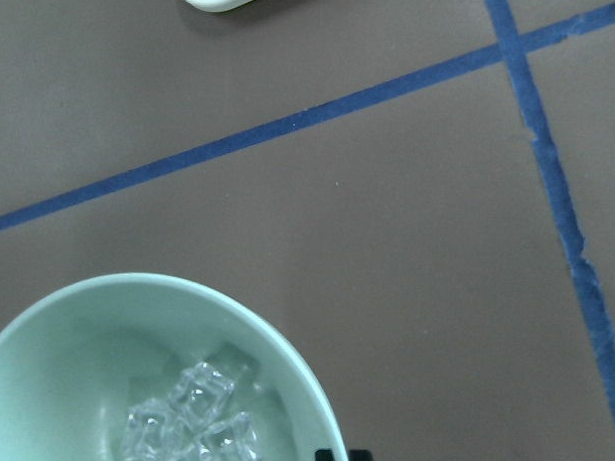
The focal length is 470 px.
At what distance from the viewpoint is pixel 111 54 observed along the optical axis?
1.010ft

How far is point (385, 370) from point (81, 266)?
20.0 cm

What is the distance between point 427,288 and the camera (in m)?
0.23

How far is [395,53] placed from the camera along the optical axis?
24.7 centimetres

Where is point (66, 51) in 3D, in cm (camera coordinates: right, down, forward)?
(-16.7, -12.4, 32.0)

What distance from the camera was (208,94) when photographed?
0.28 m

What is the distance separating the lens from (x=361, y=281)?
0.788ft

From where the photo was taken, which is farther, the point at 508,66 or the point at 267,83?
the point at 267,83

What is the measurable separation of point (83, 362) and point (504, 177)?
210mm

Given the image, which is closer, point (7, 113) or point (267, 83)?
point (267, 83)

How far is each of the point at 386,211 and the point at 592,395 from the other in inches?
4.81

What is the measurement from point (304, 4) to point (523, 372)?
22.6 cm

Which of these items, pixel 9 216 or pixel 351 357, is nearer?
pixel 351 357

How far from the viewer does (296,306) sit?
0.818 feet

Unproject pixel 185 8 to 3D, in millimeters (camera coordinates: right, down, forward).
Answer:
(-77, -141, 293)

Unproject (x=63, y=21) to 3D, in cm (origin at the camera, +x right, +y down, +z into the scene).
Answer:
(-17.2, -14.7, 32.5)

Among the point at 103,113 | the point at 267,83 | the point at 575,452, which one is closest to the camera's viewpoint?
the point at 575,452

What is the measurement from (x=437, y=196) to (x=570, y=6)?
111mm

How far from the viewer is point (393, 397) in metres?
0.23

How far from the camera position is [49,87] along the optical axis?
1.056ft

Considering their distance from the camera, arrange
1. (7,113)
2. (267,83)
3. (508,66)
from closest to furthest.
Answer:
(508,66) < (267,83) < (7,113)

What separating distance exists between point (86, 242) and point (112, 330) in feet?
0.40

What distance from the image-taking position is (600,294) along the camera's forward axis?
20.7 cm
